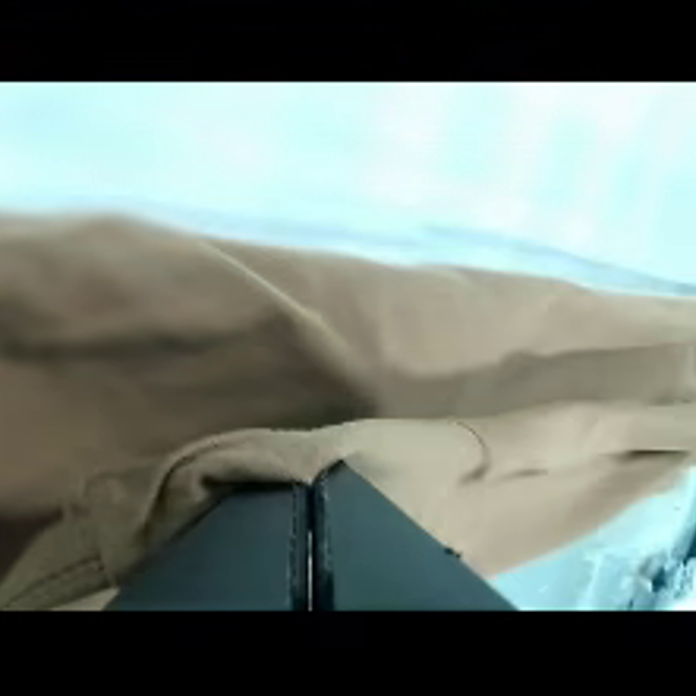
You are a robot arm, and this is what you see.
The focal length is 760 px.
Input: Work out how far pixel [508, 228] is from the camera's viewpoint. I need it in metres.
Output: 0.34
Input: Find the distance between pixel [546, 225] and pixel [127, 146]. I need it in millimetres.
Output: 228
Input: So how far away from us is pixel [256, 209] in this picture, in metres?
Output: 0.23
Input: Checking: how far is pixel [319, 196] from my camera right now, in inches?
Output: 10
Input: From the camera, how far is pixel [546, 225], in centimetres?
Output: 37
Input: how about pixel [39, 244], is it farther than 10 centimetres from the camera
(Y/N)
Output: Y.
